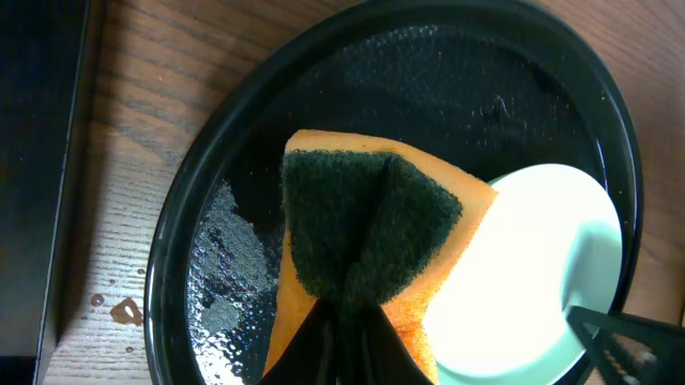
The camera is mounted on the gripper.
**Question:** Depth to the spot at (575, 131), please. Answer in a sentence.
**Answer:** The spot at (575, 131) has a depth from the camera of 0.260 metres.

**Question:** I'd like the distance from the camera to the spot at (556, 265). Answer in a sentence.
**Answer:** From the lens, the spot at (556, 265) is about 0.278 metres away.

**Question:** How far does the camera sit from the spot at (563, 170)? Tell me briefly.
**Answer:** The spot at (563, 170) sits 0.245 metres from the camera.

**Question:** Estimate the camera's range to the spot at (369, 293). Answer in a sentence.
**Answer:** The distance between the camera and the spot at (369, 293) comes out to 0.085 metres.

